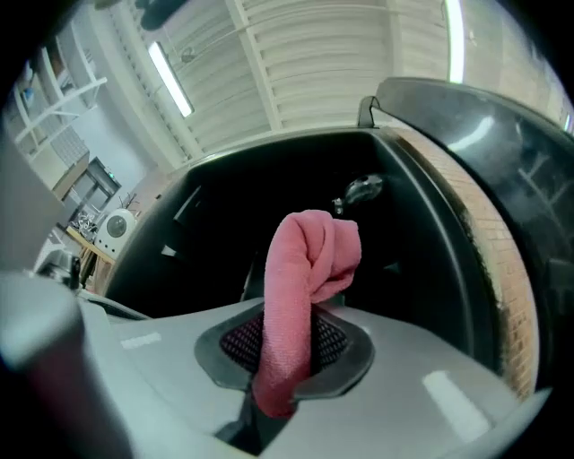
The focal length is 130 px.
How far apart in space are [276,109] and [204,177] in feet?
6.176

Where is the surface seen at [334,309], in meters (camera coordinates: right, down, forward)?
(0.030, 0.050, 0.076)

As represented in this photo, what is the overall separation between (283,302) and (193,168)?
283 mm

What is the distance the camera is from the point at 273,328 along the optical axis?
0.221 ft

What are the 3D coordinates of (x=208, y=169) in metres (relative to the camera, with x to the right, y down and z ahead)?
(-0.147, -0.112, 0.217)

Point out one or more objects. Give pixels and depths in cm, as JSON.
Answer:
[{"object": "cloth", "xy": [300, 314], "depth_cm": 7.0}]

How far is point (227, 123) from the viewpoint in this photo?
64.39 inches

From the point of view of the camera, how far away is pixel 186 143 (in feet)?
6.006

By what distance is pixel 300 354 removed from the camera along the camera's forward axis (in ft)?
0.210

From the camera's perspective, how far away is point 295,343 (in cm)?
6.5

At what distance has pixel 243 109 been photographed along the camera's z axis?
146.6 cm

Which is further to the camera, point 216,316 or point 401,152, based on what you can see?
point 401,152

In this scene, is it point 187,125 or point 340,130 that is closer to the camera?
point 340,130

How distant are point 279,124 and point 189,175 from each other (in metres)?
1.844

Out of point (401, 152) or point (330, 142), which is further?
point (330, 142)

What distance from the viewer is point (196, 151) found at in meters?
1.960

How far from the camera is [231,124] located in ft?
5.405

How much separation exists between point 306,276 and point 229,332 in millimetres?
54
